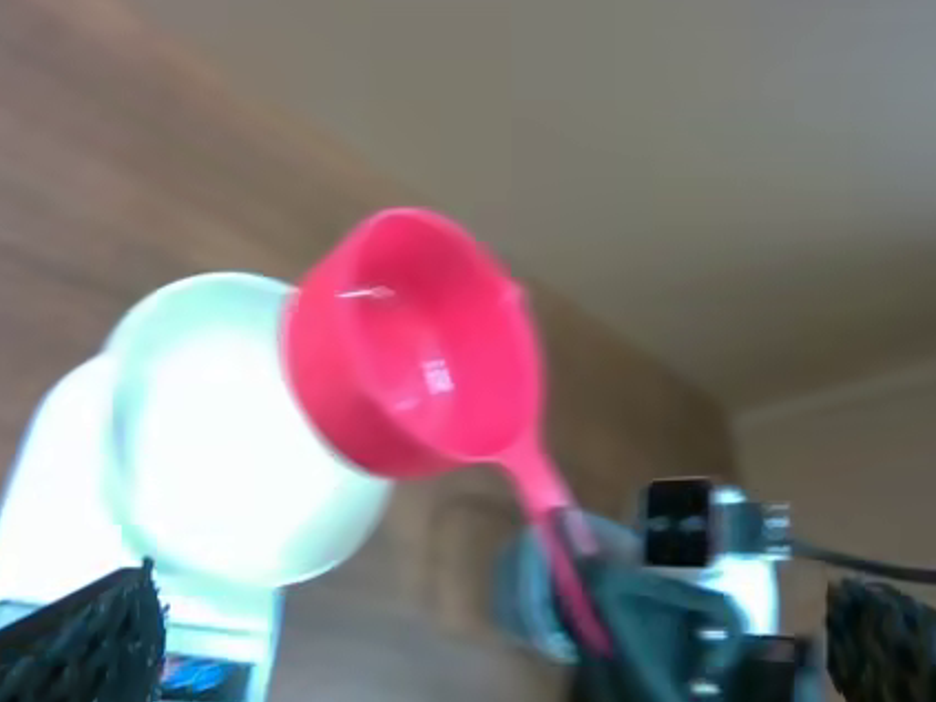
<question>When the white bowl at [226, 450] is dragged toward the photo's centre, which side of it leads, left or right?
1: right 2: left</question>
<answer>1</answer>
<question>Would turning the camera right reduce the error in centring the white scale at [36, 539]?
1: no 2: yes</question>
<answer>1</answer>
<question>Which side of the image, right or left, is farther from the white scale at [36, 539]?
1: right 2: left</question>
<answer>1</answer>
